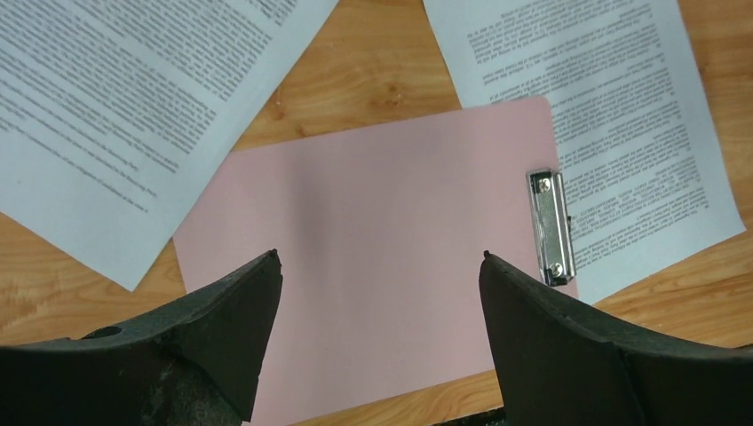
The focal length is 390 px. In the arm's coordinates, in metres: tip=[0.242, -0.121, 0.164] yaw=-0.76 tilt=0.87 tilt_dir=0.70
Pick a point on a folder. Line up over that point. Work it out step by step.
Folder: at (380, 203)
Where the gripper would land: (354, 233)
Gap right in the picture ~ 0.020 m
Gap up in the picture ~ 0.024 m
Picture right, in the arm's axes = (cos(yaw), sin(yaw)) = (cos(-0.76), sin(-0.76)) = (0.725, -0.689)
Picture up, in the arm's axes = (-sin(yaw), cos(yaw)) = (0.689, 0.725)
Move = gap right * picture right + gap up * picture up = 0.020 * (0.725, -0.689) + 0.024 * (0.689, 0.725) = (0.031, 0.004) m
Target = tip + move = (0.242, -0.121) + (0.031, 0.004) = (0.273, -0.117) m
Distance to move = sqrt(0.031**2 + 0.004**2) = 0.031 m
Lined up already (within 0.02 m)? 0.031 >= 0.02, so no
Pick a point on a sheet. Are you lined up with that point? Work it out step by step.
Sheet: at (139, 79)
Where the gripper would land: (354, 233)
Gap right in the picture ~ -0.155 m
Gap up in the picture ~ 0.109 m
Picture right, in the arm's axes = (cos(yaw), sin(yaw)) = (cos(-0.76), sin(-0.76)) = (0.725, -0.689)
Picture up, in the arm's axes = (-sin(yaw), cos(yaw)) = (0.689, 0.725)
Move = gap right * picture right + gap up * picture up = -0.155 * (0.725, -0.689) + 0.109 * (0.689, 0.725) = (-0.037, 0.186) m
Target = tip + move = (0.242, -0.121) + (-0.037, 0.186) = (0.205, 0.065) m
Distance to move = sqrt((-0.037)**2 + 0.186**2) = 0.190 m
Lined up (within 0.02 m)? 0.190 >= 0.02, so no
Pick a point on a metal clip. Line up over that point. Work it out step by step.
Metal clip: at (550, 216)
Where the gripper would land: (354, 233)
Gap right in the picture ~ 0.162 m
Gap up in the picture ~ 0.014 m
Picture right, in the arm's axes = (cos(yaw), sin(yaw)) = (cos(-0.76), sin(-0.76)) = (0.725, -0.689)
Picture up, in the arm's axes = (-sin(yaw), cos(yaw)) = (0.689, 0.725)
Move = gap right * picture right + gap up * picture up = 0.162 * (0.725, -0.689) + 0.014 * (0.689, 0.725) = (0.127, -0.101) m
Target = tip + move = (0.242, -0.121) + (0.127, -0.101) = (0.369, -0.222) m
Distance to move = sqrt(0.127**2 + (-0.101)**2) = 0.162 m
Lined up already (within 0.02 m)? 0.162 >= 0.02, so no
